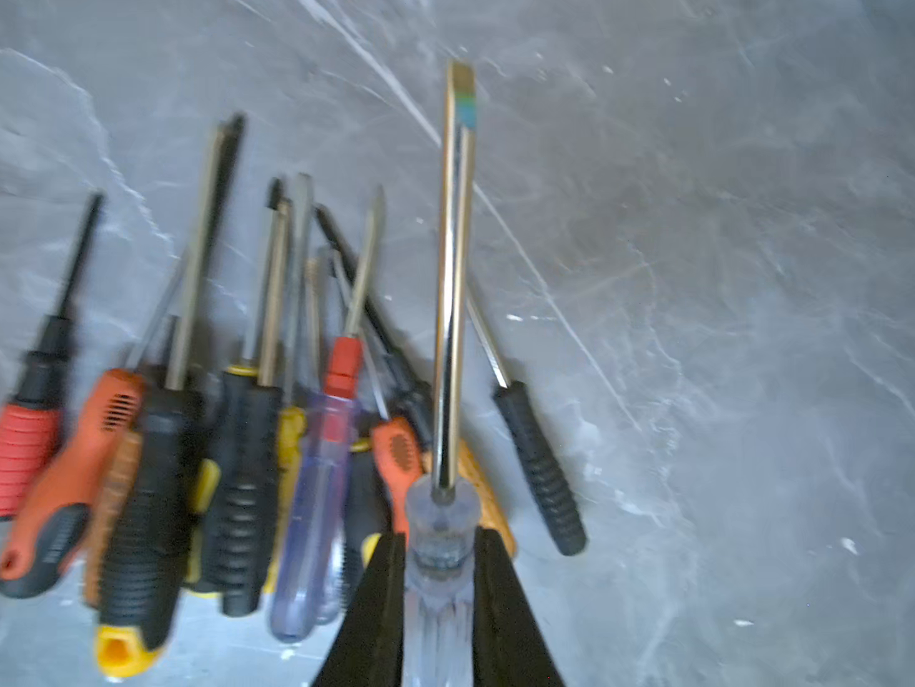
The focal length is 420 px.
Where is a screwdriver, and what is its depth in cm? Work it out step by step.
Pixel: (318, 503)
Edge pixels: (310, 410), (355, 419)
Size in pixels = √((355 − 310)² + (419 − 410)²) = 46 px
True size ≈ 1.9 cm
Depth = focal length × true size ÷ size in pixels = 420 × 1.9 ÷ 46 = 17.3 cm
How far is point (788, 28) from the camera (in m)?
0.202
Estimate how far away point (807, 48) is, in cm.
20.4
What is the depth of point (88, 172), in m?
0.176
